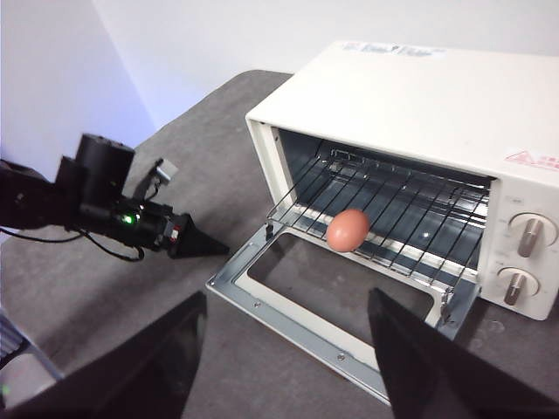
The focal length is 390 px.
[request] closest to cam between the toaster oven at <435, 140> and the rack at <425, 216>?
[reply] the toaster oven
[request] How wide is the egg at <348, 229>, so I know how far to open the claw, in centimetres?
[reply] 4.5 cm
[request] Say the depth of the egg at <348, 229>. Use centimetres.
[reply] 46.5 cm
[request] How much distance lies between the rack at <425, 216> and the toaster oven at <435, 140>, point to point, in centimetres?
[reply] 19.2 cm
